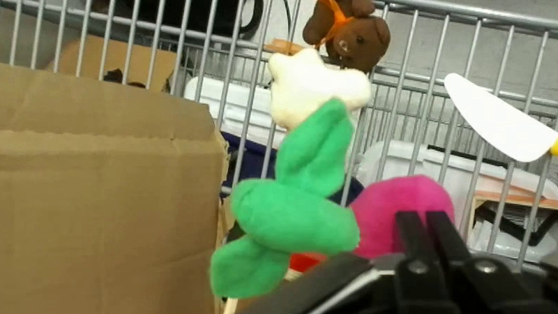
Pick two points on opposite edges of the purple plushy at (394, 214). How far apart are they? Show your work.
Actual span ≈ 3.4 cm
Endpoints: (358, 225), (449, 198)
Span in the image = √((449 − 358)² + (225 − 198)²) = 95 px
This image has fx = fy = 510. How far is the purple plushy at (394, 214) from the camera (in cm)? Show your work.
Distance from the camera = focal length × actual span / span in the image = 510 × 3.4 / 95 = 18.3 cm
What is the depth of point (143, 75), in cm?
79.9
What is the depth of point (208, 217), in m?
0.359
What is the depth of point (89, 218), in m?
0.259
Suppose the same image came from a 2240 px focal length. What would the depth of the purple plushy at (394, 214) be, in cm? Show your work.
Distance from the camera = focal length × actual span / span in the image = 2240 × 3.4 / 95 = 80.2 cm
